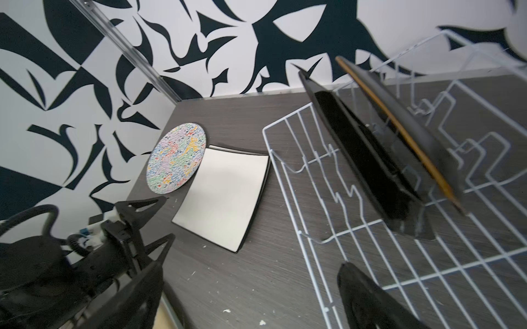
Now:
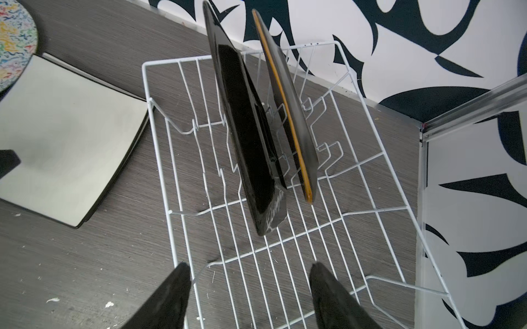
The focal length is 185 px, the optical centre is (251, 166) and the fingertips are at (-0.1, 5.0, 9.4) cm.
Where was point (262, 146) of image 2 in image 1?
[378, 162]
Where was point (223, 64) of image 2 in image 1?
[322, 105]
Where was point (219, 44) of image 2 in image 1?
[314, 92]
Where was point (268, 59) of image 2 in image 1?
[360, 85]
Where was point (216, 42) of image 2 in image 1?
[312, 92]
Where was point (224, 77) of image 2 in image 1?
[326, 114]
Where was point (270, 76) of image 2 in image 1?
[368, 97]
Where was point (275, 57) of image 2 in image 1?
[367, 80]
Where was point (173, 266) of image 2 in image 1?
[309, 294]
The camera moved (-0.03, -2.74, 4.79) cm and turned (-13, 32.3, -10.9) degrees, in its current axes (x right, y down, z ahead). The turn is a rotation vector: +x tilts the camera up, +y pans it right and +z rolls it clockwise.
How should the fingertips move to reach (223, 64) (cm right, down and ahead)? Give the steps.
Match in image 1: (322, 105)
Lens distortion: small
Corrected for the turn = (322, 105) rotated by (13, -32.3, 10.9) degrees = (230, 65)
Shift in x = 230 − 223 = 7 px, too small to triangulate
Estimated depth ≈ 16.0 cm
Right of the camera ≈ -2.4 cm
Down from the camera ≈ -8.3 cm
From the fingertips = (right, down, depth) − fingertips = (-2.4, -8.3, 16.0) − (-0.1, 5.0, 9.4) = (-2.3, -13.3, 6.6) cm
Would closing now pinch that exact spot? no
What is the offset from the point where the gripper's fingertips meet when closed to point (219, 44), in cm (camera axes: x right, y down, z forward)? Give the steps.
Match in image 1: (314, 92)
Lens distortion: small
Corrected for the turn = (314, 92) rotated by (13, -32.3, 10.9) degrees = (226, 47)
Shift in x = 226 − 219 = 7 px, too small to triangulate
Estimated depth ≈ 16.5 cm
Right of the camera ≈ -2.8 cm
Down from the camera ≈ -10.2 cm
From the fingertips = (right, down, depth) − fingertips = (-2.8, -10.2, 16.5) − (-0.1, 5.0, 9.4) = (-2.7, -15.2, 7.1) cm
Would closing now pinch that exact spot? no
